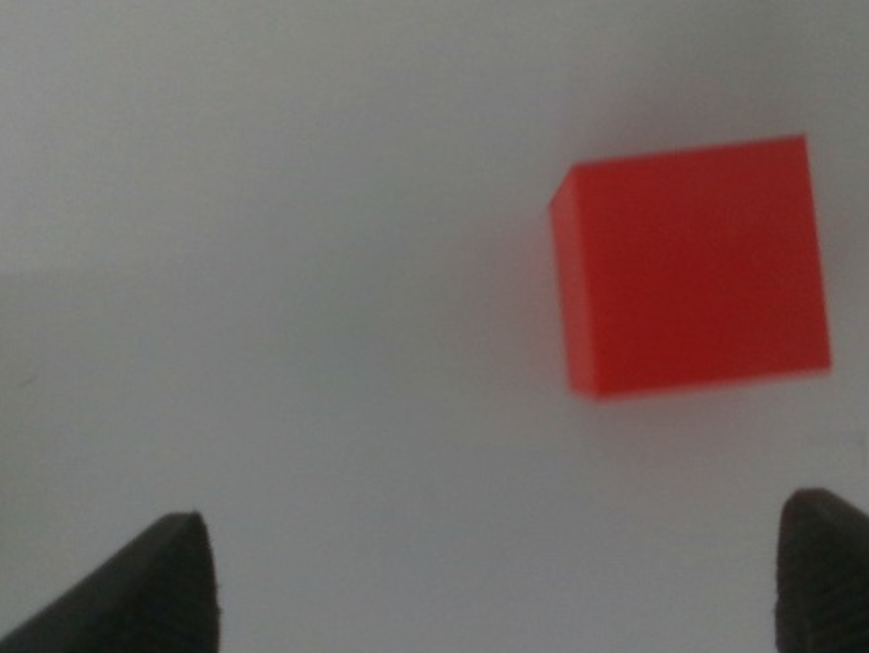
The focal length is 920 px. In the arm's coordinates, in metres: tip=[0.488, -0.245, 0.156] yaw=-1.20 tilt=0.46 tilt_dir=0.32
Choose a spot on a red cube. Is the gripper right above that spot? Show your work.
Red cube: pixel (694, 268)
Spot straight below the gripper: (491, 478)
Offset right in the image ~ 0.045 m
Offset up in the image ~ 0.047 m
Image right, in the arm's axes = (cos(yaw), sin(yaw)) = (cos(-1.20), sin(-1.20)) = (0.362, -0.932)
Image up, in the arm's axes = (-sin(yaw), cos(yaw)) = (0.932, 0.362)
Move = offset right * image right + offset up * image up = 0.045 * (0.362, -0.932) + 0.047 * (0.932, 0.362) = (0.060, -0.025) m
New position = tip + move = (0.488, -0.245) + (0.060, -0.025) = (0.548, -0.270) m
Length of the move = sqrt(0.060**2 + (-0.025)**2) = 0.065 m
Lined up (within 0.02 m)? 0.065 >= 0.02, so no
